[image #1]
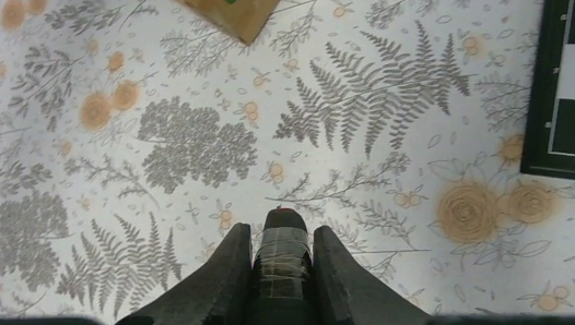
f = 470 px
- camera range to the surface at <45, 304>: 0.48 meters
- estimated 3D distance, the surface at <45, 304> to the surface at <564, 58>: 0.51 meters
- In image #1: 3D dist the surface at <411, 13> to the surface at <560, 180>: 0.16 meters
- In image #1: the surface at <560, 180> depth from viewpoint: 0.32 meters
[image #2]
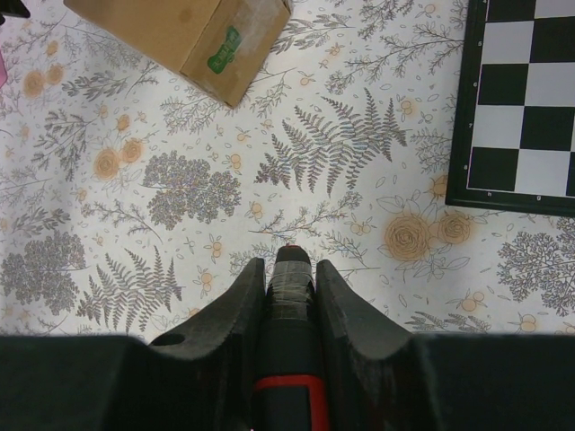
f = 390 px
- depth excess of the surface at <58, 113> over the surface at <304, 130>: 0.12 meters
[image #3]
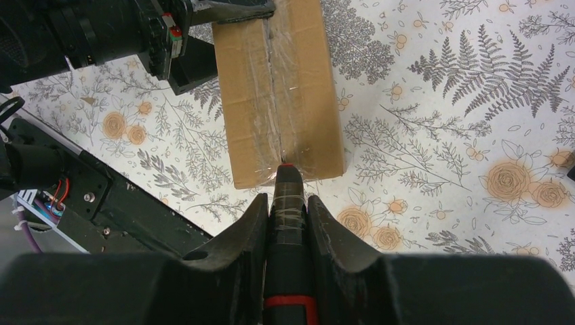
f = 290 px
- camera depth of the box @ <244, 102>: 0.25 meters
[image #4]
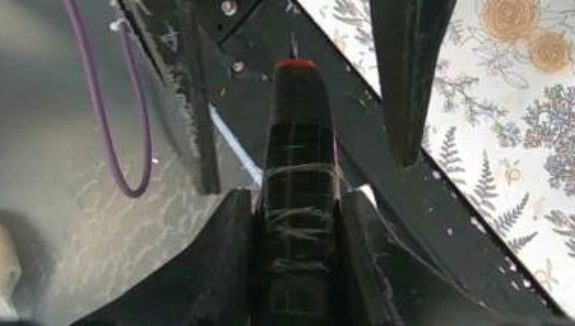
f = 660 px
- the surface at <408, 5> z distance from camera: 0.17 meters
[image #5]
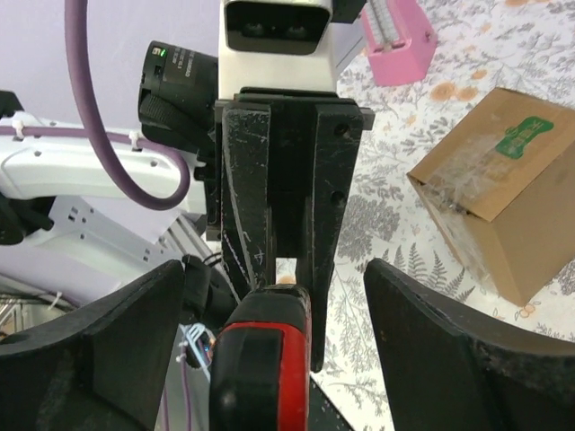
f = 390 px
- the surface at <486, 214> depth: 0.30 meters
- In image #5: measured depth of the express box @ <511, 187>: 0.30 meters
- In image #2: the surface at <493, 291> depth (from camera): 0.33 meters
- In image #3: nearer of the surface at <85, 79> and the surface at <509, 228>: The surface at <509, 228>
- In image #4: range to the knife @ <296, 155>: 0.15 meters
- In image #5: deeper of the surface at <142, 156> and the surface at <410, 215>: The surface at <410, 215>
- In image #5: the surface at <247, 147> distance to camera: 0.18 meters
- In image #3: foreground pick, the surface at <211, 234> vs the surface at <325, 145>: The surface at <325, 145>
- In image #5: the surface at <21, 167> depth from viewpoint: 0.31 meters
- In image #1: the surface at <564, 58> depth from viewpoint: 0.30 meters
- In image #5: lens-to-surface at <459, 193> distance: 0.32 meters
